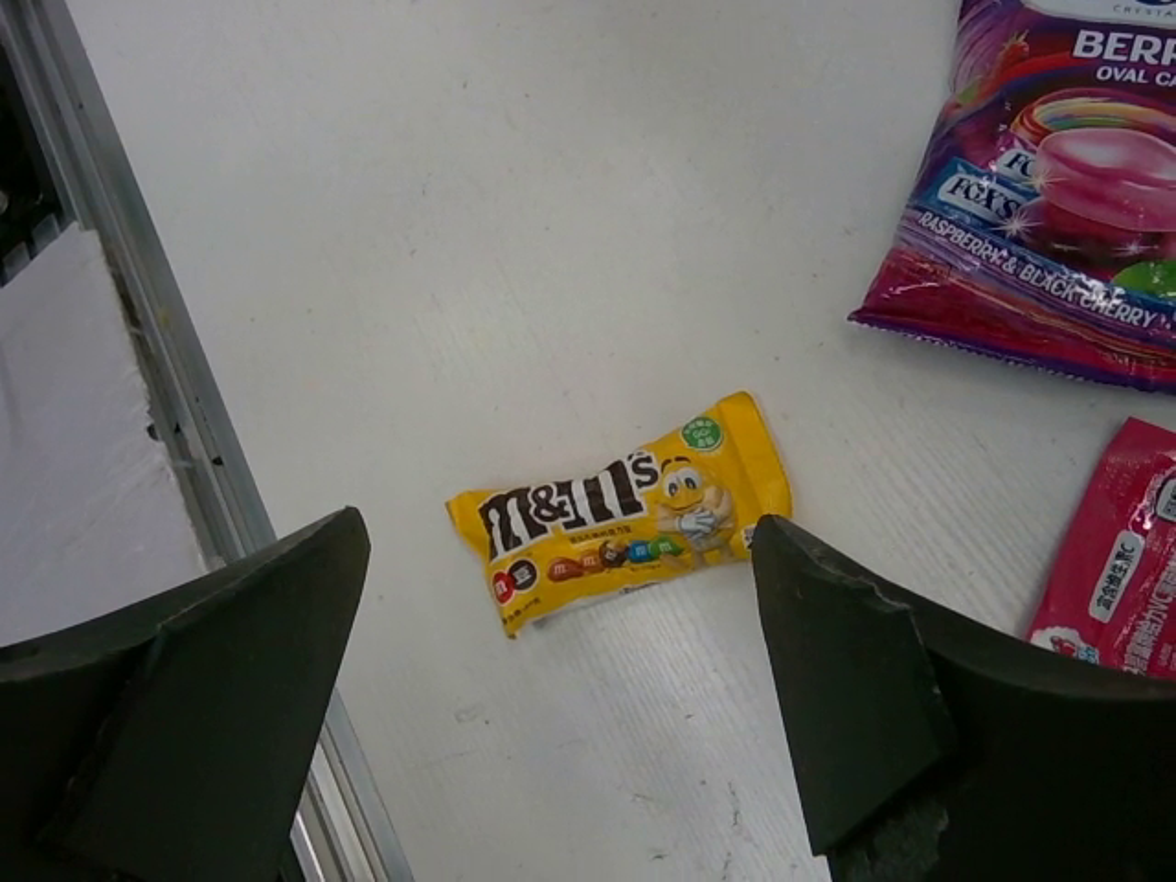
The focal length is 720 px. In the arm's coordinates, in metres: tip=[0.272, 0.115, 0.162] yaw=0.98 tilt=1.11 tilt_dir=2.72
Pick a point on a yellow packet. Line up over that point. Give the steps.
Yellow packet: at (671, 509)
Where the gripper would land: (683, 561)
Gap right in the picture ≈ -0.002 m
Gap up in the picture ≈ 0.019 m
Picture right, in the arm's axes = (cos(yaw), sin(yaw)) = (cos(0.98), sin(0.98)) = (0.557, 0.830)
Picture up, in the arm's axes = (-sin(yaw), cos(yaw)) = (-0.830, 0.557)
Move = gap right · picture right + gap up · picture up = -0.002 · (0.557, 0.830) + 0.019 · (-0.830, 0.557) = (-0.017, 0.009) m
Target = tip + move = (0.272, 0.115) + (-0.017, 0.009) = (0.255, 0.124) m
Distance to move = √((-0.017)² + 0.009²) = 0.019 m
Lined up already (within 0.02 m)? 0.019 < 0.02, so yes
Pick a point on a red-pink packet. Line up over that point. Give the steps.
Red-pink packet: at (1105, 610)
Where the gripper would land: (683, 561)
Gap right in the picture ≈ 0.139 m
Gap up in the picture ≈ -0.017 m
Picture right, in the arm's axes = (cos(yaw), sin(yaw)) = (cos(0.98), sin(0.98)) = (0.557, 0.830)
Picture up, in the arm's axes = (-sin(yaw), cos(yaw)) = (-0.830, 0.557)
Move = gap right · picture right + gap up · picture up = 0.139 · (0.557, 0.830) + (-0.017) · (-0.830, 0.557) = (0.092, 0.106) m
Target = tip + move = (0.272, 0.115) + (0.092, 0.106) = (0.364, 0.221) m
Distance to move = √(0.092² + 0.106²) = 0.140 m
Lined up already (within 0.02 m)? 0.140 ≥ 0.02, so no
